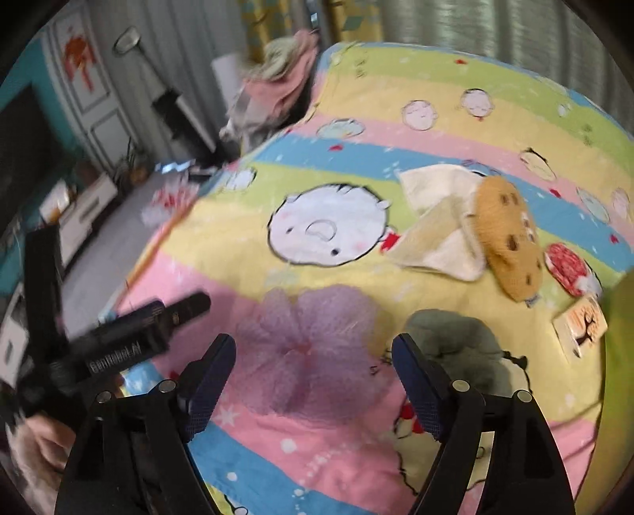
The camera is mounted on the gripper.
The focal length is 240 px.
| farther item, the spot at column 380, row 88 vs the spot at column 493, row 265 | spot at column 380, row 88 |
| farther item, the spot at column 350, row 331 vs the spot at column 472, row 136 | spot at column 472, row 136 |
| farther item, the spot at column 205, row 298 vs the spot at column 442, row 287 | spot at column 442, row 287 |
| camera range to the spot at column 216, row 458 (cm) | 14.2 |
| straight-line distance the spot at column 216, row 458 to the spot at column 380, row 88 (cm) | 65.6 |
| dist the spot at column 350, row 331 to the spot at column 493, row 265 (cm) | 14.2 |
